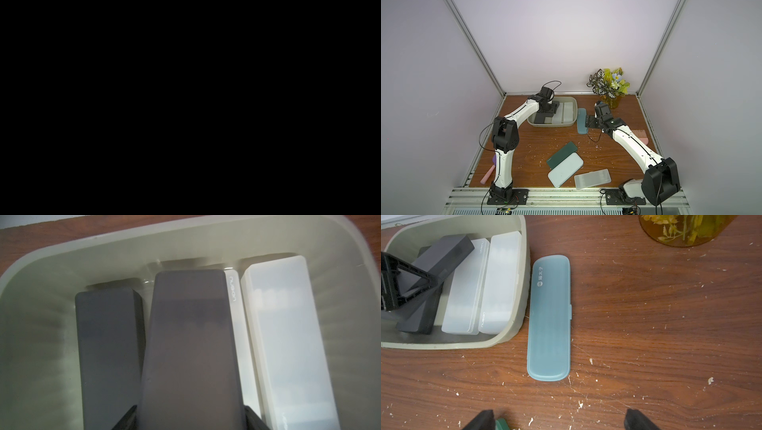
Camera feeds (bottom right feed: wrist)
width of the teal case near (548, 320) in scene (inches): 3.0
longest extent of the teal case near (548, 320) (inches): 8.6
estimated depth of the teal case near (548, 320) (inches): 11.1
